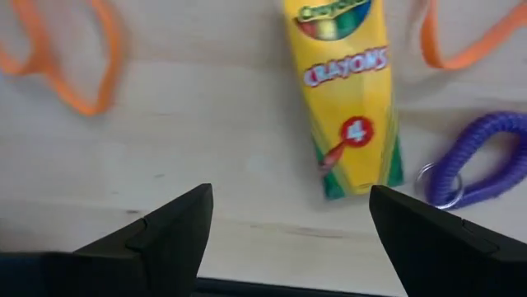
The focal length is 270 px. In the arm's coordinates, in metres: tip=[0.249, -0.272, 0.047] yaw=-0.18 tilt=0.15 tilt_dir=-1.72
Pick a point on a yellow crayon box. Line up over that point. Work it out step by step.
Yellow crayon box: pixel (335, 27)
Where the gripper would land: (284, 157)
Error right in the image ~ 0.016 m
Error up in the image ~ 0.062 m
Image right, in the arm's axes = (cos(yaw), sin(yaw)) = (cos(-0.18), sin(-0.18)) = (0.984, -0.179)
Image up, in the arm's axes = (-sin(yaw), cos(yaw)) = (0.179, 0.984)
Move = error right * image right + error up * image up = 0.016 * (0.984, -0.179) + 0.062 * (0.179, 0.984) = (0.027, 0.058) m
New position = tip + move = (0.249, -0.272) + (0.027, 0.058) = (0.276, -0.214) m
Length of the move = sqrt(0.027**2 + 0.058**2) = 0.064 m
Already lined up (within 0.02 m)? 0.064 >= 0.02, so no
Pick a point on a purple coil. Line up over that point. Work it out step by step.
Purple coil: pixel (498, 122)
Where the gripper would land: (284, 157)
Error right in the image ~ 0.093 m
Error up in the image ~ 0.023 m
Image right, in the arm's axes = (cos(yaw), sin(yaw)) = (cos(-0.18), sin(-0.18)) = (0.984, -0.179)
Image up, in the arm's axes = (-sin(yaw), cos(yaw)) = (0.179, 0.984)
Move = error right * image right + error up * image up = 0.093 * (0.984, -0.179) + 0.023 * (0.179, 0.984) = (0.096, 0.006) m
New position = tip + move = (0.249, -0.272) + (0.096, 0.006) = (0.345, -0.266) m
Length of the move = sqrt(0.096**2 + 0.006**2) = 0.096 m
Already lined up (within 0.02 m)? 0.096 >= 0.02, so no
